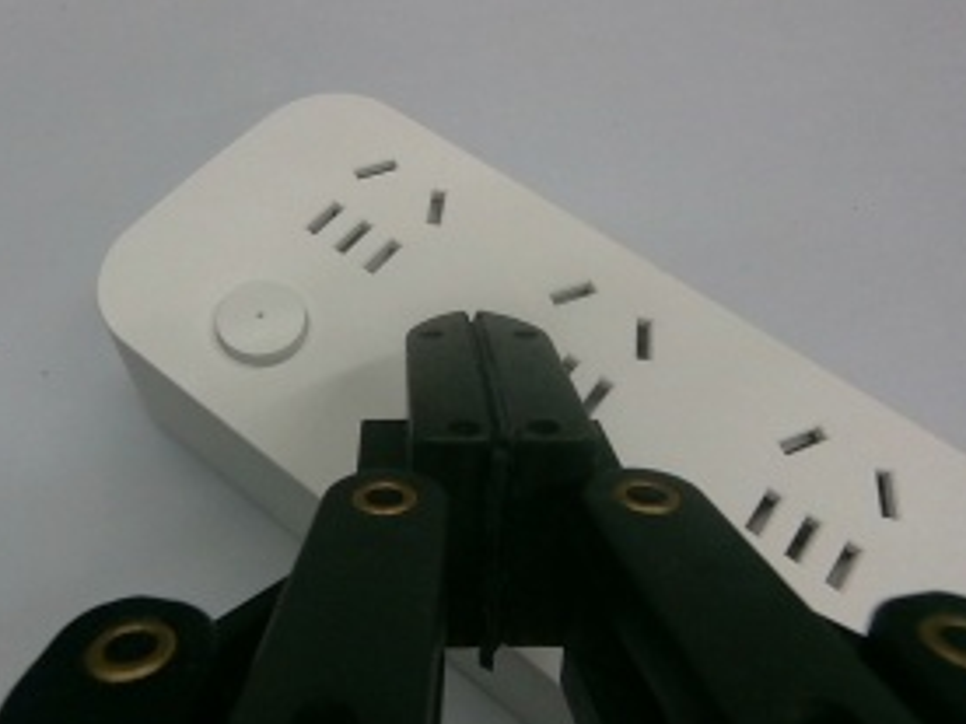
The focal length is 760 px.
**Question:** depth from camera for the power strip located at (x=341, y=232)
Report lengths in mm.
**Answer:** 129 millimeters

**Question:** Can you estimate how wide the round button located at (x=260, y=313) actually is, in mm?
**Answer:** 14 millimeters

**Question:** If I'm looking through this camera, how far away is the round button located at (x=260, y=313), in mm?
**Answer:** 119 millimeters

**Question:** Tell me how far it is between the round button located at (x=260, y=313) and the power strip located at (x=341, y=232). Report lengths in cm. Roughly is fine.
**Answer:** 2 centimeters

